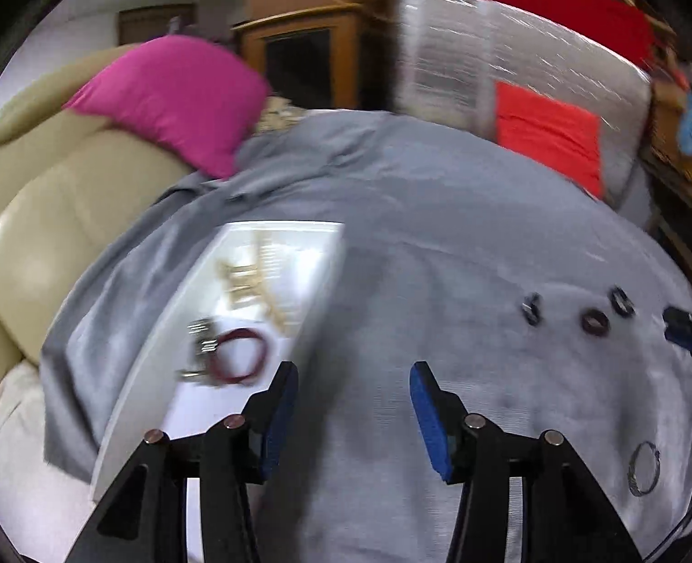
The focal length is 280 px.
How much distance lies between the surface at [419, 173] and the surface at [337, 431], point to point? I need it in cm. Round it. about 50 cm
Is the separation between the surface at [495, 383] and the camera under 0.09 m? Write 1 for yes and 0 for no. 0
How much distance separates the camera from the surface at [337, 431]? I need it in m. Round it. about 0.18 m
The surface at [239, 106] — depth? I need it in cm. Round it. about 46 cm
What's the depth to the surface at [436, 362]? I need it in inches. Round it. about 8 in
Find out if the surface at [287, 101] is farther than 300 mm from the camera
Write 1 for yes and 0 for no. 1
